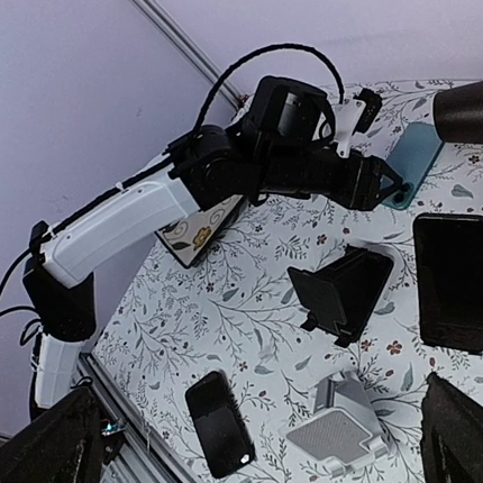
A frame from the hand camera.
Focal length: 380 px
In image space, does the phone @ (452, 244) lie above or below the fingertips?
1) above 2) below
1) above
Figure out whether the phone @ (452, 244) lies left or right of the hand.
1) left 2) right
2) right
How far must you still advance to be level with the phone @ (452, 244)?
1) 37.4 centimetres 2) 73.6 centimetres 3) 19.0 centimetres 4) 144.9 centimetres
3) 19.0 centimetres
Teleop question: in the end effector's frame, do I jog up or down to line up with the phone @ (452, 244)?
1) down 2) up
1) down
